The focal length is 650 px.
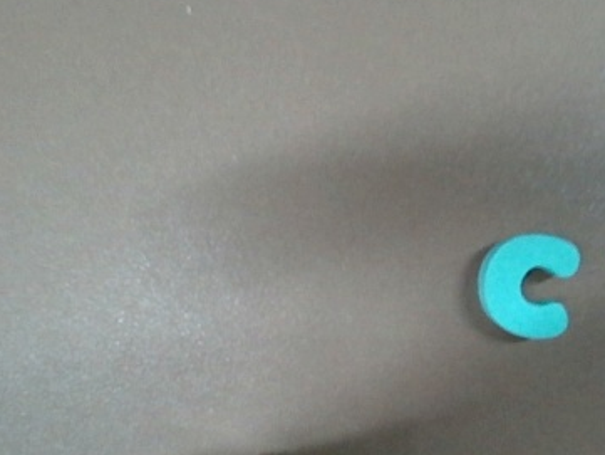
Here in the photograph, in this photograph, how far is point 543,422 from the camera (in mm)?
153

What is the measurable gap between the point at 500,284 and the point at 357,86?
0.059 metres

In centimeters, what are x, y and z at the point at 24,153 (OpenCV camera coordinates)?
(-6.7, -1.8, 16.7)

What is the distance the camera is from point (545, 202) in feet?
0.510

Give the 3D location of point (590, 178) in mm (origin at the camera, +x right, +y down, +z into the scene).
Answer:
(71, -12, 155)

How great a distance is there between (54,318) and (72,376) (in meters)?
0.015

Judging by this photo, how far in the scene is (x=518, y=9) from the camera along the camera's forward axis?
15.8 centimetres

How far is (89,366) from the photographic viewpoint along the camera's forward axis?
6.46 inches

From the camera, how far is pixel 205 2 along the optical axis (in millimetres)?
165

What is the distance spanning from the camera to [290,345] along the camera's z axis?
160 millimetres

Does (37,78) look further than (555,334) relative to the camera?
Yes

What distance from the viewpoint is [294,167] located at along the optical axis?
0.529 feet

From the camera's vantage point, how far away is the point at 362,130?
0.526 feet

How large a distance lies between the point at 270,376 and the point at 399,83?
79mm

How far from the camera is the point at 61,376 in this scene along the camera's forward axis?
16.5 centimetres

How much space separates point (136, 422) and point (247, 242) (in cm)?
5.2

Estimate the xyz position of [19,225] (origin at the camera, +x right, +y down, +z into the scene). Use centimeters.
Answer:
(-6.9, 0.0, 16.7)

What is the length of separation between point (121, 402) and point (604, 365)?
0.394 ft
